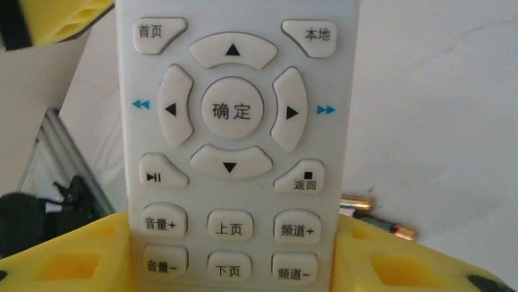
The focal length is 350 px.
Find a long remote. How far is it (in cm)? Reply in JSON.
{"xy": [232, 107], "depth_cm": 6.9}
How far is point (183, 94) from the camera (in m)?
0.070
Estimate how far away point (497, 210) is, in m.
0.208
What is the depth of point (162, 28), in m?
0.067
